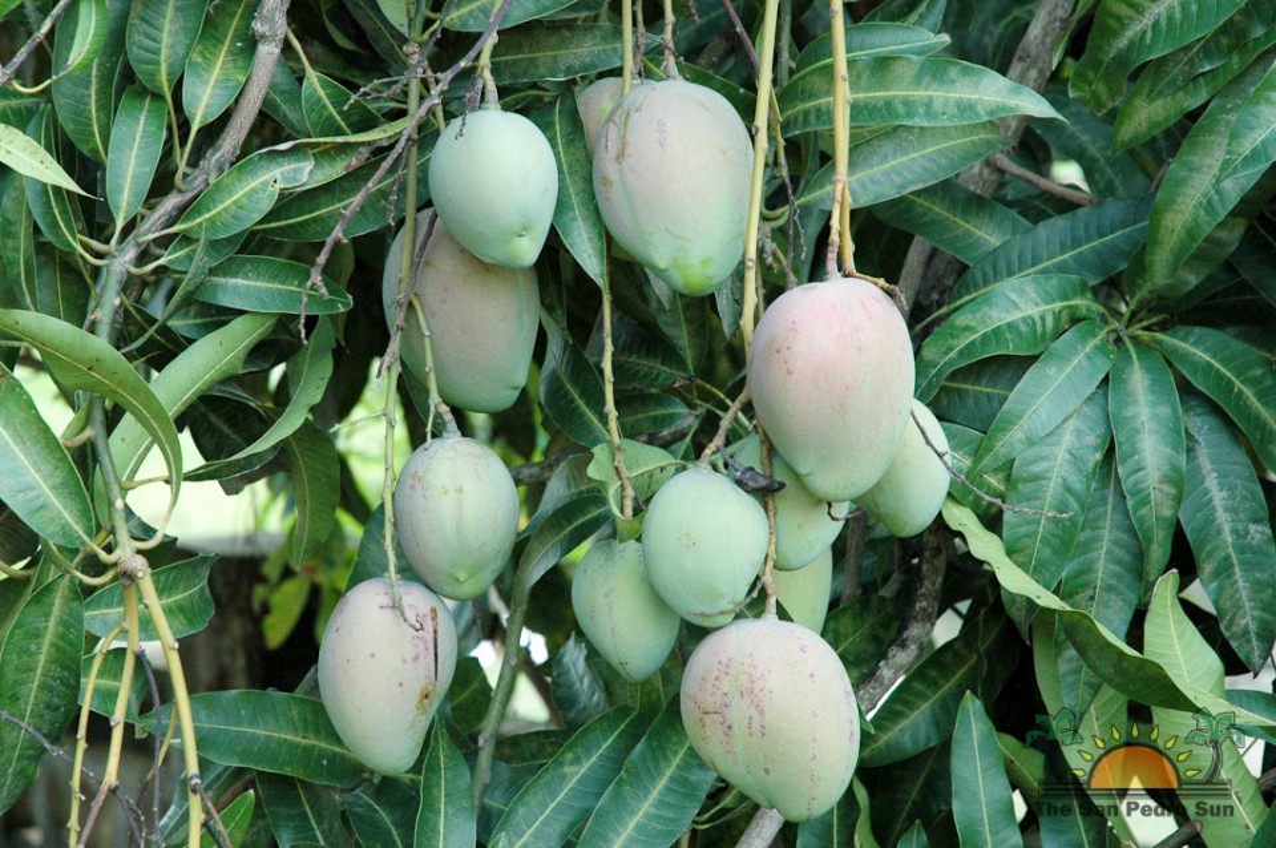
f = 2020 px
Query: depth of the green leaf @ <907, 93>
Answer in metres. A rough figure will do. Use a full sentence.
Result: Relative to the camera, the green leaf @ <907, 93> sits at a depth of 1.2 m.
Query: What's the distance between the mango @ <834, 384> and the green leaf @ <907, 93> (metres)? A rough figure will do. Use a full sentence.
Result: Between the mango @ <834, 384> and the green leaf @ <907, 93>, the distance is 0.3 m.
